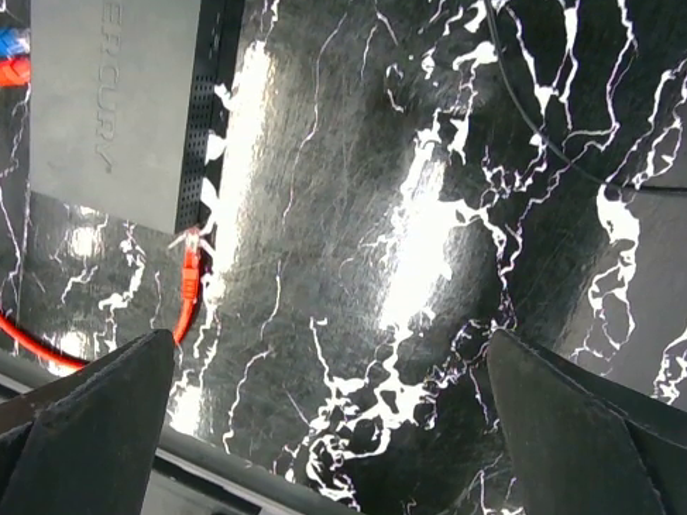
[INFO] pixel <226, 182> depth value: 13 inches.
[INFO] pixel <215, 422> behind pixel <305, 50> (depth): 3 inches.
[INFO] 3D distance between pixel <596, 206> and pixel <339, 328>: 6 inches.
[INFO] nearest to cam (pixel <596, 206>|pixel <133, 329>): Pixel <596, 206>.
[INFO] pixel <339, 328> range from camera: 13 inches.
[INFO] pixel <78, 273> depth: 14 inches.
